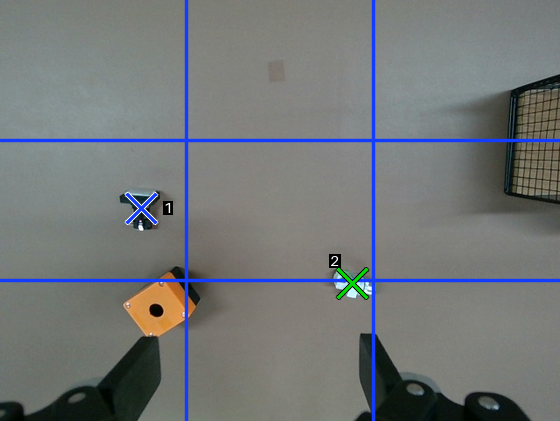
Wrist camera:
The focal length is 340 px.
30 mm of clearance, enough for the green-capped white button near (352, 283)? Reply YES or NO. NO
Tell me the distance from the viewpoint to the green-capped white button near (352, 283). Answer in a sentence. The scene depth at the green-capped white button near (352, 283) is 531 mm.
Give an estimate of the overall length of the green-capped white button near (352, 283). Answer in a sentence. The real-world length of the green-capped white button near (352, 283) comes to approximately 70 mm.
